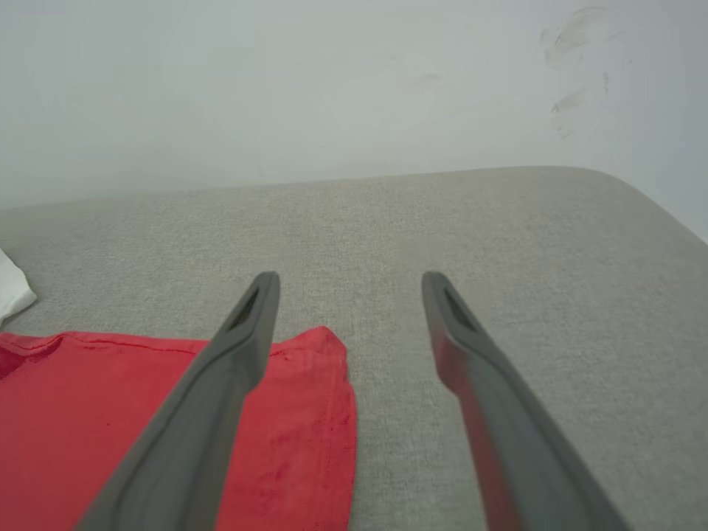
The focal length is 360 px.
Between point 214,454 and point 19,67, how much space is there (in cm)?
68.7

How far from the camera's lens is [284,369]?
0.212m

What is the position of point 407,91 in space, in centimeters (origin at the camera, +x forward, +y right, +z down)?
(50.9, 7.6, -24.8)

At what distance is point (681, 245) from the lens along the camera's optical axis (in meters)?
0.298

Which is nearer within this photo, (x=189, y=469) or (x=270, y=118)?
(x=189, y=469)

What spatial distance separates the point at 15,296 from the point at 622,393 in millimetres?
433

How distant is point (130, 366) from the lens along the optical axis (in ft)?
0.726

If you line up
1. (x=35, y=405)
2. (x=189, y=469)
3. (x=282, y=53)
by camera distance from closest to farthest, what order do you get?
(x=189, y=469) → (x=35, y=405) → (x=282, y=53)

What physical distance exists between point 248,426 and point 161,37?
513mm

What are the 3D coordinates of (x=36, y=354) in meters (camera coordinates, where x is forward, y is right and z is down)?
(0.227, -0.209, 0.059)

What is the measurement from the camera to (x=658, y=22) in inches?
17.90

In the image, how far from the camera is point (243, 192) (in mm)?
420

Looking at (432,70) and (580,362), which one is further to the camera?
(432,70)

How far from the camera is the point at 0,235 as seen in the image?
1.229 feet

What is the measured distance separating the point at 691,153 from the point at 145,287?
2.597 ft

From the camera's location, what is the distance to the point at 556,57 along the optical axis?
48.1 centimetres

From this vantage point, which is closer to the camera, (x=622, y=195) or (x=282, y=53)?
(x=622, y=195)

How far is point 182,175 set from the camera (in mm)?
584

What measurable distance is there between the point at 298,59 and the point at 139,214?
0.291 meters

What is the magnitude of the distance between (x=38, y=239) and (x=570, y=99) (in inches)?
27.28

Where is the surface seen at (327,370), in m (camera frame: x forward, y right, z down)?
(0.210, -0.015, 0.061)

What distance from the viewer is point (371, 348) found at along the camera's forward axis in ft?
0.743

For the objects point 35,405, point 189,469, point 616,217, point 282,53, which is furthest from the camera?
point 282,53
